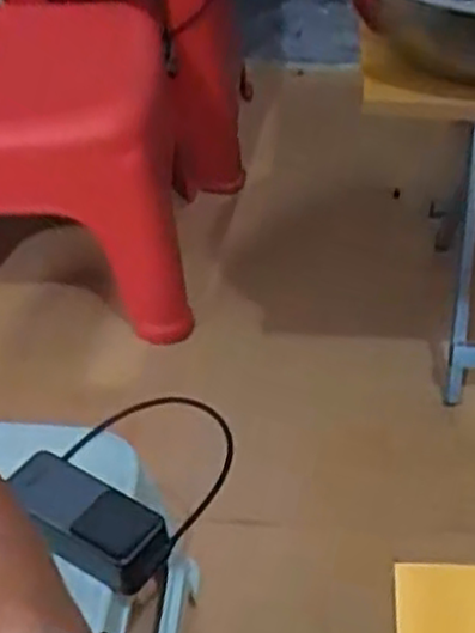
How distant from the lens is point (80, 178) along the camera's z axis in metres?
1.088

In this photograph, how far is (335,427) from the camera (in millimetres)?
1133

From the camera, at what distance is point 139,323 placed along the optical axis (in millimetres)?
1238

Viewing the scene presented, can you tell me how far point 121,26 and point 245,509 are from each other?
2.298ft

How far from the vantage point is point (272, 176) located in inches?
67.32

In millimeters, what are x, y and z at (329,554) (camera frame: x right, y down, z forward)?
(112, 290, 1027)

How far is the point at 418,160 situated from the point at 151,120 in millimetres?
459

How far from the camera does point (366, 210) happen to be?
5.084 feet

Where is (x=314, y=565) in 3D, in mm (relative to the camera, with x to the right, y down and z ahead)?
(92, 301, 1020)

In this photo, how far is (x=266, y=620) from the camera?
0.992 meters

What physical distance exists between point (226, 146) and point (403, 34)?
637 millimetres

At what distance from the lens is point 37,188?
1.084 m

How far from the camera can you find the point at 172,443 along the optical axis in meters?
1.010

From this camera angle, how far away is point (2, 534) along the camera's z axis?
0.284 metres

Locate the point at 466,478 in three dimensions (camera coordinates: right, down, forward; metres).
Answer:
(0.302, 0.213, 1.111)

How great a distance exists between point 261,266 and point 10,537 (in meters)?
1.307
